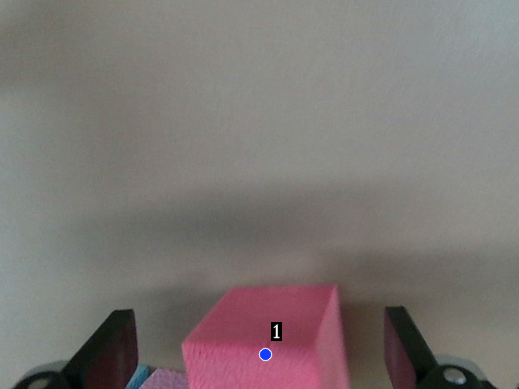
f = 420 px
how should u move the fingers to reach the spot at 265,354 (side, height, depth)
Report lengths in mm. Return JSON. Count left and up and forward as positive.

{"left_mm": -1, "up_mm": -18, "forward_mm": 1}

